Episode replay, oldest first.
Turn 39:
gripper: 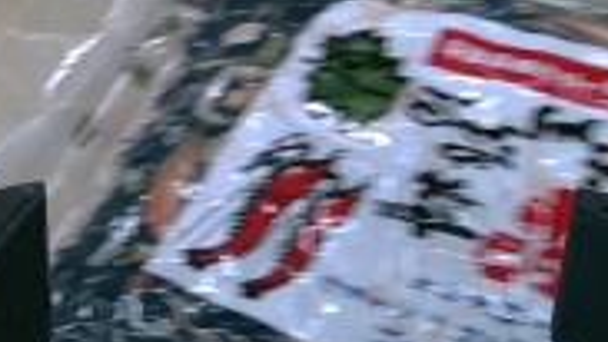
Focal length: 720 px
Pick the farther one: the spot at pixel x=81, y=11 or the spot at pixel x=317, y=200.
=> the spot at pixel x=81, y=11
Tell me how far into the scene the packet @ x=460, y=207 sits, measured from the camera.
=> 6.4 inches
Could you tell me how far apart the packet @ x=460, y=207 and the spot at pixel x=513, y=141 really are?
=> 0.9 inches
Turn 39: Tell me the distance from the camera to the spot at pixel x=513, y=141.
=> 6.8 inches
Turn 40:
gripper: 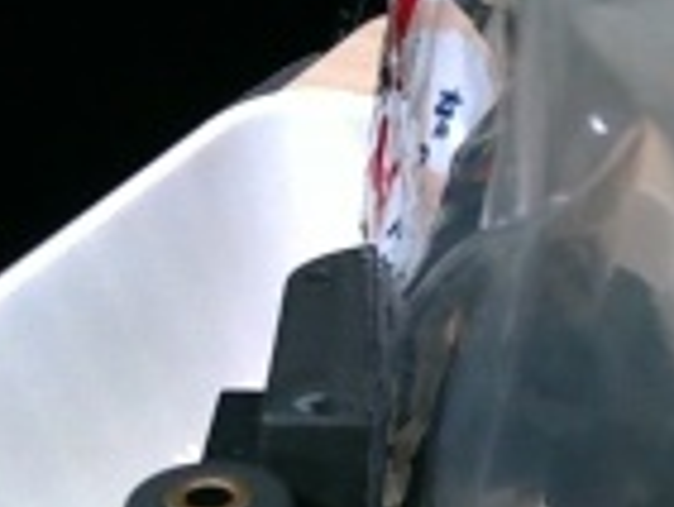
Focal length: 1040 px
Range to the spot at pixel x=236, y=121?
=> 10.2 inches
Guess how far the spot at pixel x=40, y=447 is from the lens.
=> 9.4 inches
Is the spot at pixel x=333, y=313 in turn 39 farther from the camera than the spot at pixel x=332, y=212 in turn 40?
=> no
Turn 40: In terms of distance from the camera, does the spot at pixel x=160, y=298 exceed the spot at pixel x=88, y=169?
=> no
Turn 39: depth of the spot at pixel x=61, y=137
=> 8.0 inches
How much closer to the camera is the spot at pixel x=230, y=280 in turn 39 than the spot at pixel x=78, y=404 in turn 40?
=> 3.4 inches
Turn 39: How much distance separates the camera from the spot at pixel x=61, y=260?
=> 6.8 inches
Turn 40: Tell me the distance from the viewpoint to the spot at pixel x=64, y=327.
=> 9.3 inches
